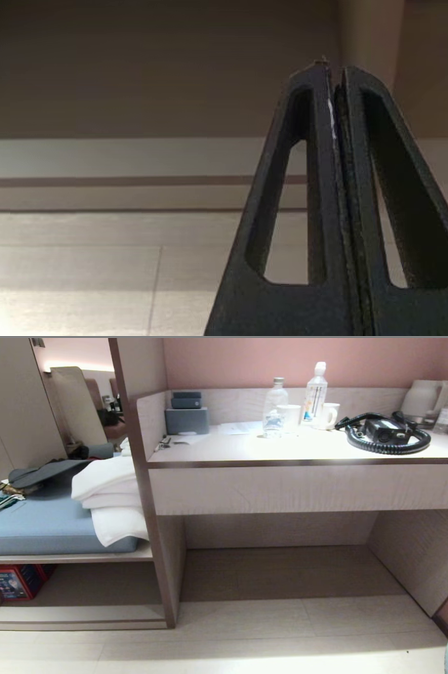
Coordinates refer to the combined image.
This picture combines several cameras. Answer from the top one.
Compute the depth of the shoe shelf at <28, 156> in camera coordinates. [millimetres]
952 millimetres
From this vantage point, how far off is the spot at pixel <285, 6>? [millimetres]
1121 millimetres
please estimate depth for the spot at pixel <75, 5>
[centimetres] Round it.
117 centimetres
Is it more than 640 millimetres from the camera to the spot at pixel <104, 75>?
yes
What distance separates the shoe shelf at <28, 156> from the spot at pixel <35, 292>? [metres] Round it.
0.19 metres
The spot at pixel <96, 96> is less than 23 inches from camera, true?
no
